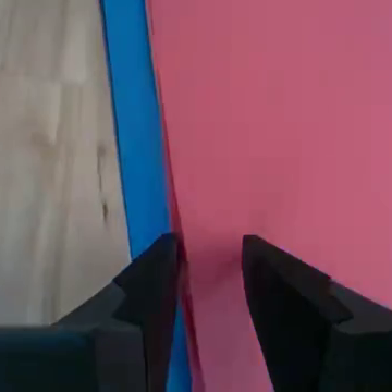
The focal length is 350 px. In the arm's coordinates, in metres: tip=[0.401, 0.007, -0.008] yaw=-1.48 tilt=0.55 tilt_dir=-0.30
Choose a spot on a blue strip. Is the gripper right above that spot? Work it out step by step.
Blue strip: at (131, 131)
Going straight down, the gripper lands at: (209, 254)
Offset right in the image ≈ -0.026 m
Offset up in the image ≈ 0.038 m
Image right, in the arm's axes = (cos(yaw), sin(yaw)) = (cos(-1.48), sin(-1.48)) = (0.091, -0.996)
Image up, in the arm's axes = (-sin(yaw), cos(yaw)) = (0.996, 0.091)
Move = offset right × image right + offset up × image up = -0.026 × (0.091, -0.996) + 0.038 × (0.996, 0.091) = (0.035, 0.029) m
New position = tip + move = (0.401, 0.007) + (0.035, 0.029) = (0.436, 0.036) m
Length of the move = √(0.035² + 0.029²) = 0.045 m
Lined up (within 0.02 m)? 0.045 ≥ 0.02, so no
